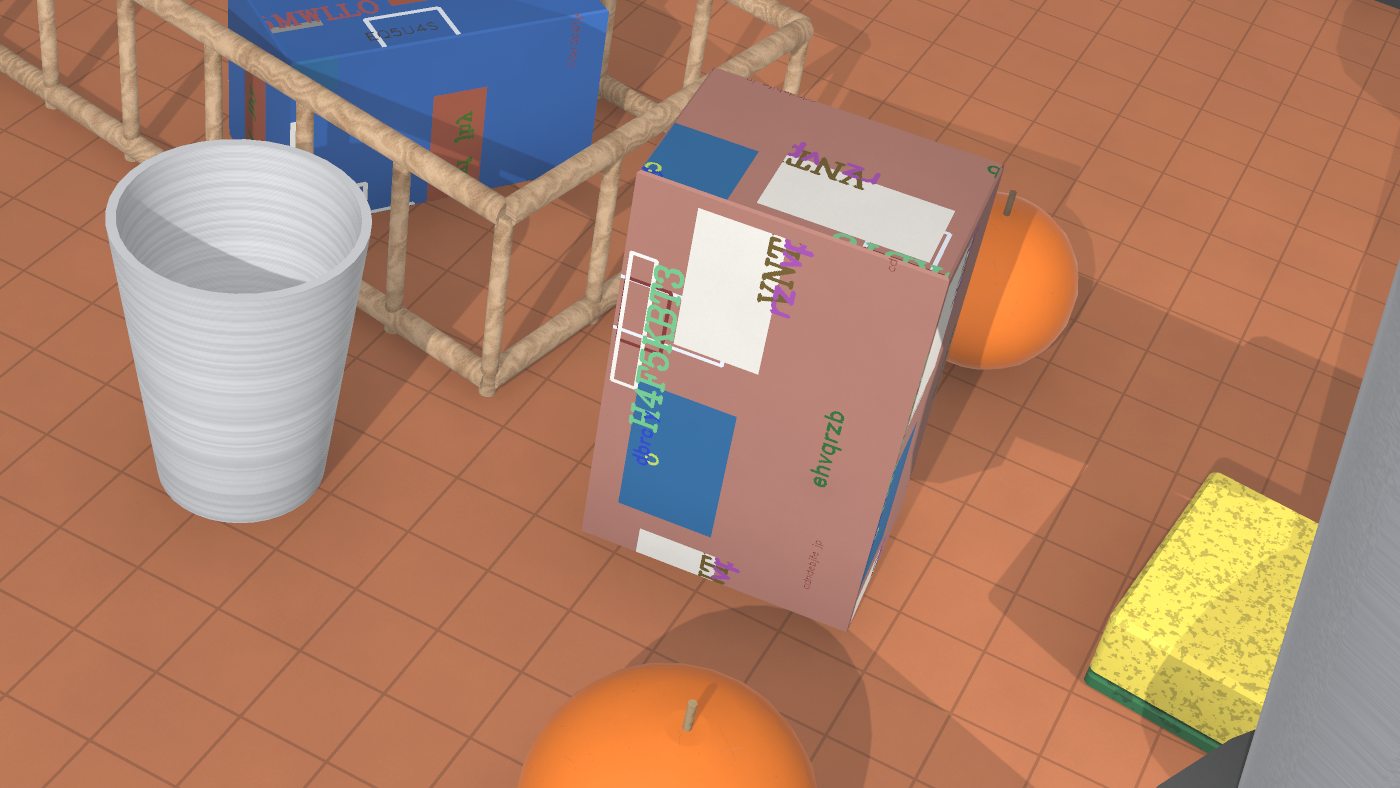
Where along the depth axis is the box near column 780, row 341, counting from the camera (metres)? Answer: 0.605
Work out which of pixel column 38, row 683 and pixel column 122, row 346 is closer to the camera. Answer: pixel column 38, row 683
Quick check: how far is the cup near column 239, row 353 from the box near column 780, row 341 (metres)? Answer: 0.160
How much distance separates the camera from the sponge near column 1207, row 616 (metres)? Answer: 0.653
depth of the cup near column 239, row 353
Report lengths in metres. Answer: 0.606
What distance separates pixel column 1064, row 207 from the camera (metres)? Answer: 0.866
